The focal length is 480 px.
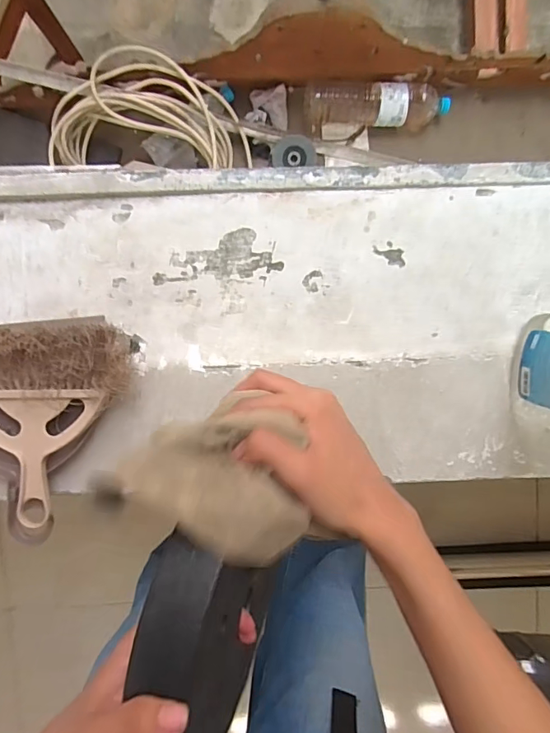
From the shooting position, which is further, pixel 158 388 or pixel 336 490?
pixel 158 388

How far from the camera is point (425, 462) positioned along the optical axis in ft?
1.48

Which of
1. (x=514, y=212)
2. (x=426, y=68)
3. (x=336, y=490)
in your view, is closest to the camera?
(x=336, y=490)

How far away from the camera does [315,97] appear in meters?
1.00

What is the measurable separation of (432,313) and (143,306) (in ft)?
0.87

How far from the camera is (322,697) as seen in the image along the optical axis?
0.48 meters

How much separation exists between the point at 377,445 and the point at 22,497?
32.2 cm

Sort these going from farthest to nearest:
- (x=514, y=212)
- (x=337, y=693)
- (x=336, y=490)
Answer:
(x=337, y=693)
(x=514, y=212)
(x=336, y=490)

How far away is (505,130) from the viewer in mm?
1121

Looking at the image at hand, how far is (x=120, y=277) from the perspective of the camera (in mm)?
435

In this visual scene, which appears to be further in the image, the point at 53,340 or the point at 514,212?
the point at 514,212

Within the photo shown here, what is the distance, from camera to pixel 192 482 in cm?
23.8

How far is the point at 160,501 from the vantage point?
0.23m

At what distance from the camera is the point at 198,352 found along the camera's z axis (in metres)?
0.44

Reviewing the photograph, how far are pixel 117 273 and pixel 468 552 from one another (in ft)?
3.40

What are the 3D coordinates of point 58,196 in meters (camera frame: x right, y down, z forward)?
(-0.196, -0.154, 0.430)

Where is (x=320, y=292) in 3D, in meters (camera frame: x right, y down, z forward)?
(0.042, -0.068, 0.437)

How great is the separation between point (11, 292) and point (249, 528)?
13.23 inches

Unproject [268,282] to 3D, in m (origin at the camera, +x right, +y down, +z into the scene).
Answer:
(-0.006, -0.078, 0.437)

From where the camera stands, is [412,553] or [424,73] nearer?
[412,553]

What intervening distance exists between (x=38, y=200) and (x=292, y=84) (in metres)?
0.79

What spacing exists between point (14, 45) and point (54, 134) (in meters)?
0.44

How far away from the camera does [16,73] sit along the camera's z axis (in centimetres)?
100.6
